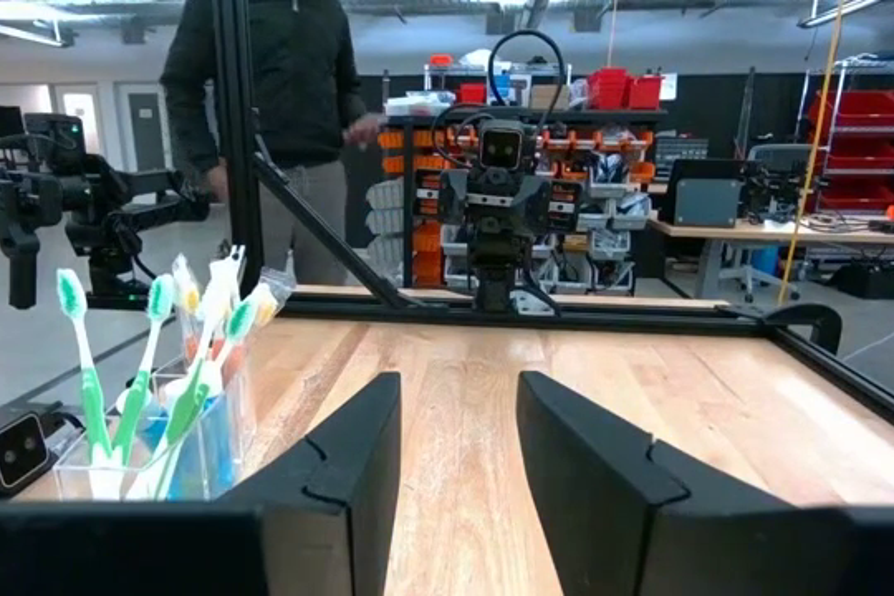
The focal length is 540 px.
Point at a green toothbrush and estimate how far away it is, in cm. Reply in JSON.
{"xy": [163, 288], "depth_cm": 34.9}
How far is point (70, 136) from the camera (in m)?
0.709
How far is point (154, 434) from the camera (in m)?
0.333
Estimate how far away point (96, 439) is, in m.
0.305
